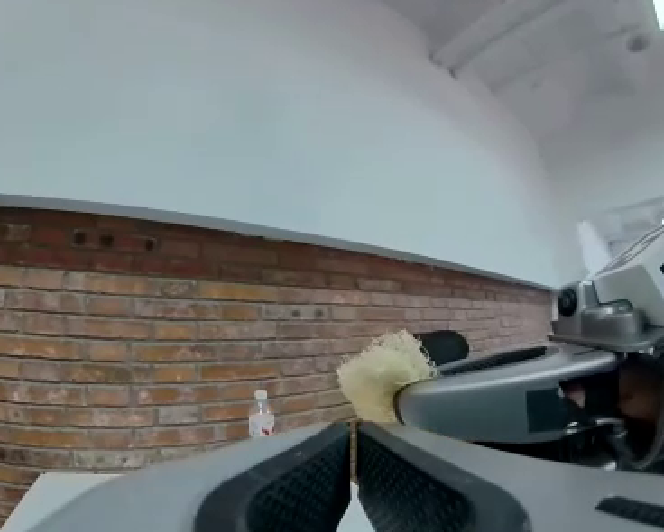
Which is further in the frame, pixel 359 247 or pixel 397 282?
pixel 397 282

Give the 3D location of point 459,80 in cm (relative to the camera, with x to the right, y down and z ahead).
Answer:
(83.4, -127.6, 155.8)

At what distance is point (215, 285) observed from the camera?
757 millimetres

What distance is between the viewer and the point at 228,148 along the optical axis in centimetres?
70.3

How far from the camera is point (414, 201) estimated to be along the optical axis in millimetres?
1054

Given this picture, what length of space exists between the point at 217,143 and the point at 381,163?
584 mm

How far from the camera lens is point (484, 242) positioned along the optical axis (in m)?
1.302

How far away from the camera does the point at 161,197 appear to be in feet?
1.959

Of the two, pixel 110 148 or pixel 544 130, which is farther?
pixel 544 130

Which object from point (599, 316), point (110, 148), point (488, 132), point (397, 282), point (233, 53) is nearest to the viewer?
point (599, 316)

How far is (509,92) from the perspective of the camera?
6.099 feet

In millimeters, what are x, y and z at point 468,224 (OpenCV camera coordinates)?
(663, -212, 1243)

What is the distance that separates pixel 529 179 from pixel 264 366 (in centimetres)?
240.1

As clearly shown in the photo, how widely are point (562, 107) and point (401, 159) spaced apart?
7.405 feet

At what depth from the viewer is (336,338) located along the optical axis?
923 mm

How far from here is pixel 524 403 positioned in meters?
0.088

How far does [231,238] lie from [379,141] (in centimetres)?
66.5

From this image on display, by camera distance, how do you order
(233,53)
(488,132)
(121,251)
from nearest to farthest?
1. (121,251)
2. (233,53)
3. (488,132)

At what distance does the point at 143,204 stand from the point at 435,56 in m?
1.783

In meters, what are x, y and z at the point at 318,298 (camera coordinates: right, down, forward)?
(-0.046, 0.110, 0.917)

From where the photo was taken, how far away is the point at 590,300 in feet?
0.384

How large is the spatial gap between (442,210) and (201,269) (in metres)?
0.988
